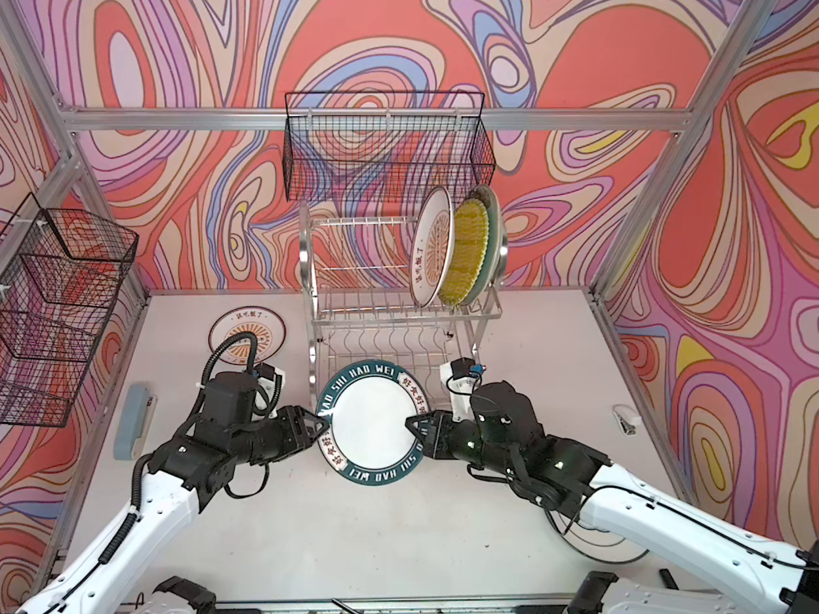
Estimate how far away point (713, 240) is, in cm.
87.9
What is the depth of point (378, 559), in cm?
83.2
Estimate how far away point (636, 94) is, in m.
0.90
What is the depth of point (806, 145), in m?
0.70
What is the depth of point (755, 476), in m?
0.80
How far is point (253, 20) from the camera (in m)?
0.81
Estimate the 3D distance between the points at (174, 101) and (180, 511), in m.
0.76
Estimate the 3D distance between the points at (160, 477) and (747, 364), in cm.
92.3
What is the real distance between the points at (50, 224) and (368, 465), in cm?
69.0
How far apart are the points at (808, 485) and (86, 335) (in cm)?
108.8
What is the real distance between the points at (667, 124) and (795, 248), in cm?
34.6
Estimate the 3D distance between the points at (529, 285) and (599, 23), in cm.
60.3
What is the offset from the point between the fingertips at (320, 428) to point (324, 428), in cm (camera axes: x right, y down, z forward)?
0.8, -0.5, -2.8
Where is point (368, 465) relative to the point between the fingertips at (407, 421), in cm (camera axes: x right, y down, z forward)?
-6.2, 7.3, 0.7
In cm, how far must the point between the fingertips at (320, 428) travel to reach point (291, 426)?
11.0
